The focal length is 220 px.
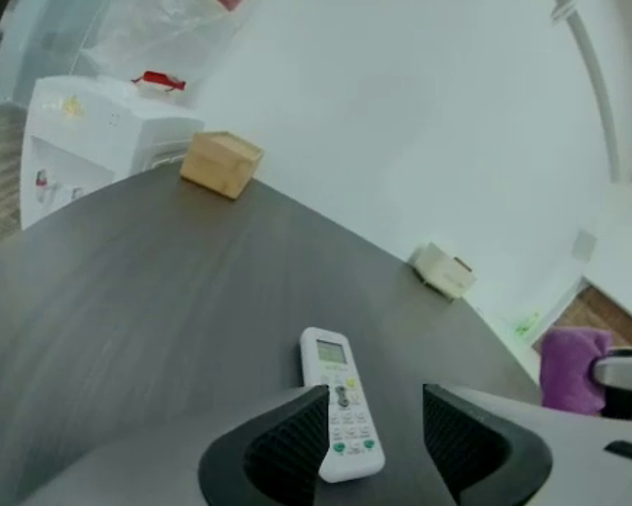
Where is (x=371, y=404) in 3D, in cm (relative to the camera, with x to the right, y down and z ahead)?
(4.7, 14.5, 17.4)

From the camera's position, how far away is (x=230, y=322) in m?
0.192

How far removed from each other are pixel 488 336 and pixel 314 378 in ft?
2.615

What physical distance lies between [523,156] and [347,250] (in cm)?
84.7

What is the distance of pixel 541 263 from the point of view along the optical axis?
2.910 ft

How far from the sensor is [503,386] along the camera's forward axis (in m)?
0.323

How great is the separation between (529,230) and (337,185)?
3.260 feet

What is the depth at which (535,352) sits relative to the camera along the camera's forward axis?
945 mm

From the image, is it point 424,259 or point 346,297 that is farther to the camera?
point 424,259

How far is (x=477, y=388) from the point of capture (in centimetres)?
27.1

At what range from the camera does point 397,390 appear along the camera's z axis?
203 mm

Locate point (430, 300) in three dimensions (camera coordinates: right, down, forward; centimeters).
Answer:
(33.6, 13.7, 57.4)

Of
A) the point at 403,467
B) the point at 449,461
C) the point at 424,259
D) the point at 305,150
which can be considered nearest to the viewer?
the point at 449,461

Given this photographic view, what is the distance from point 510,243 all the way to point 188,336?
1.228 metres

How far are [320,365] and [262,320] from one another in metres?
0.077

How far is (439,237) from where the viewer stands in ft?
2.519

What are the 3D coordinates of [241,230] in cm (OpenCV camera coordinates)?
(-11.6, -3.6, 34.9)

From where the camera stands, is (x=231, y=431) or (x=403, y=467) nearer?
(x=231, y=431)

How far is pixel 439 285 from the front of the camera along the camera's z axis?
67.6 centimetres

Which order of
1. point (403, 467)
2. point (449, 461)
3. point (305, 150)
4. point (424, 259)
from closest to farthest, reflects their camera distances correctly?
point (449, 461) → point (403, 467) → point (305, 150) → point (424, 259)

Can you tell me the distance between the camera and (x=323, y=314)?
0.269m

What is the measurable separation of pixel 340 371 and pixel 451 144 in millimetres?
766

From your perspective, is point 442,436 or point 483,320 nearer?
point 442,436
